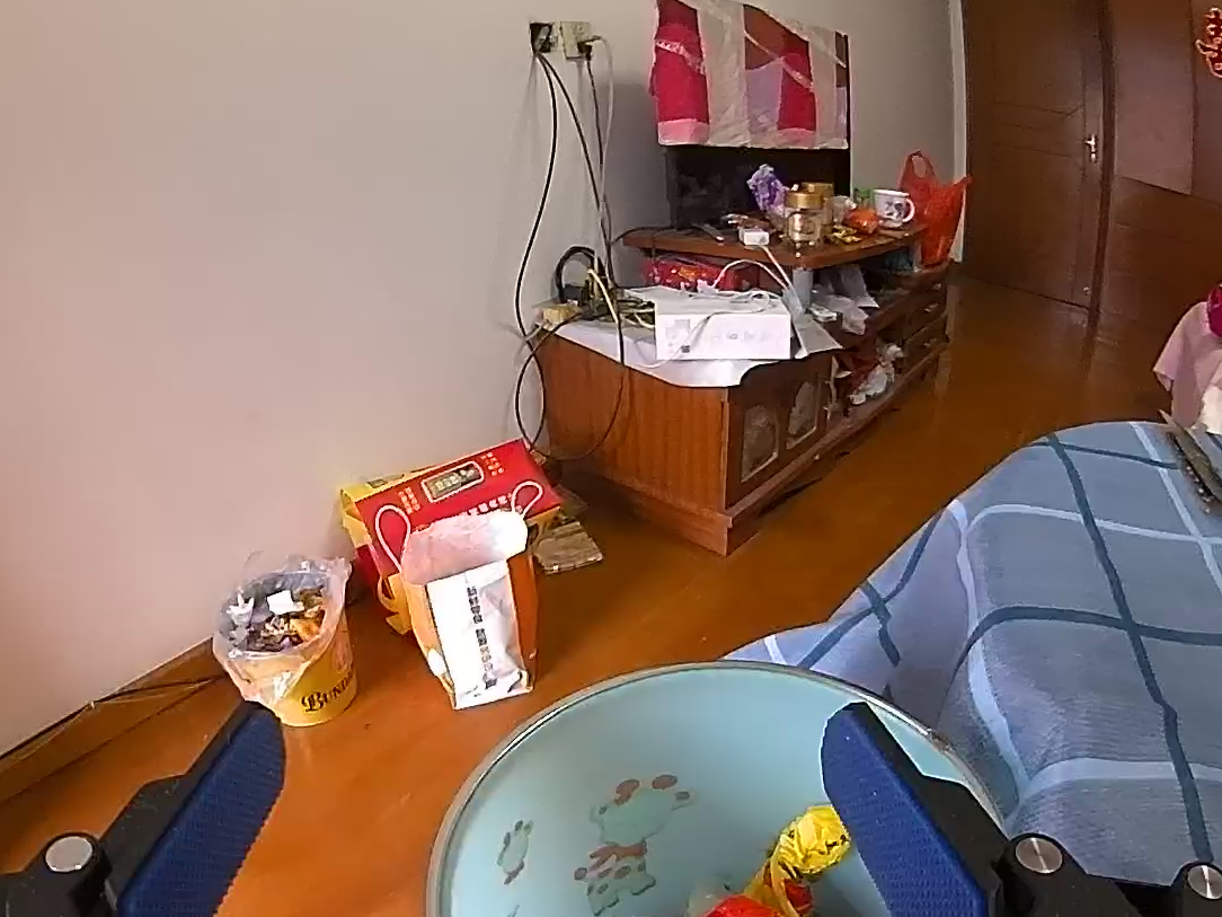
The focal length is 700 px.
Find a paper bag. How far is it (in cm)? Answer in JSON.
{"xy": [467, 569], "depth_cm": 102.8}
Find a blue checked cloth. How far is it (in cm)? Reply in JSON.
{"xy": [1105, 641], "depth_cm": 26.9}
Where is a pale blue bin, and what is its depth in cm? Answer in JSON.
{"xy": [654, 788], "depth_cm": 34.8}
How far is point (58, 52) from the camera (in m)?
0.649
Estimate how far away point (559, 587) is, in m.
1.352
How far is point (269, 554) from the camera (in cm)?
122.4
